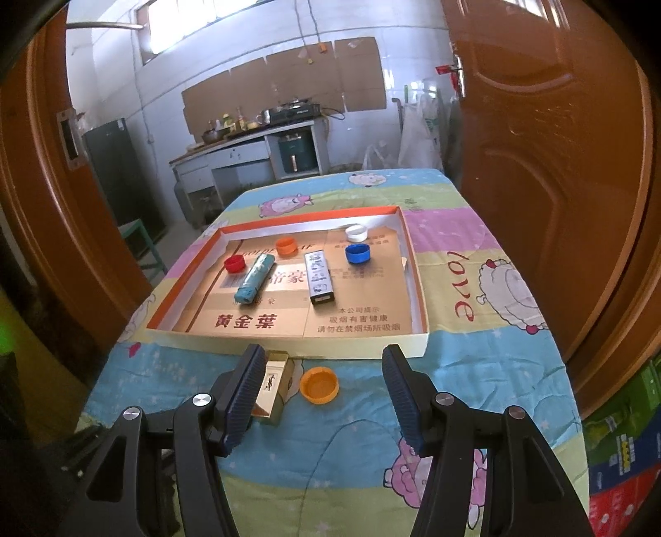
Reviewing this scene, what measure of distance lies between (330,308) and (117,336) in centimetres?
32.6

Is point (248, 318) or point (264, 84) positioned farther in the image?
point (264, 84)

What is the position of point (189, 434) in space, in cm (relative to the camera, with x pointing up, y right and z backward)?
(-4.3, -3.9, -5.6)

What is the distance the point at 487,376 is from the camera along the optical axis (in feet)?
0.56

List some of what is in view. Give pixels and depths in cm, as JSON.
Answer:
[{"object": "kitchen counter", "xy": [247, 144], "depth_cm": 150.0}, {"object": "white-and-black box", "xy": [319, 276], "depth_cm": 28.1}, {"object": "shallow cardboard tray", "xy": [288, 343], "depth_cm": 20.3}, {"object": "teal box", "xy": [254, 279], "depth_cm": 30.2}, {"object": "orange cap", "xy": [319, 385], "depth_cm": 19.1}, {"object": "gold box", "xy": [272, 390], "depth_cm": 18.4}]

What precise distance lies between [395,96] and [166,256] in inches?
93.45

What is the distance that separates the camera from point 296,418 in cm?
17.8

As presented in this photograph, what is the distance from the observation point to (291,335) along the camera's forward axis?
243 millimetres

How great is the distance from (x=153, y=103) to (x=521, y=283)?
10.017 feet

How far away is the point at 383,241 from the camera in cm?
32.8

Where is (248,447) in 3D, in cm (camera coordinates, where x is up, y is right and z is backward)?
(-12.9, -6.0, -16.2)

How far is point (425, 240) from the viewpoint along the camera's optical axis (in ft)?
1.08

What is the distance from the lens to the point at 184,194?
1.82 metres

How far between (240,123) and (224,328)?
2180 mm

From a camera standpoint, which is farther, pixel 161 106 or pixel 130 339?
pixel 161 106

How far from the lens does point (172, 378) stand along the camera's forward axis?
0.22 meters

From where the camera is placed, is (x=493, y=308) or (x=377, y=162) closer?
(x=493, y=308)

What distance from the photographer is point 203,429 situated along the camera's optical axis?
61 millimetres
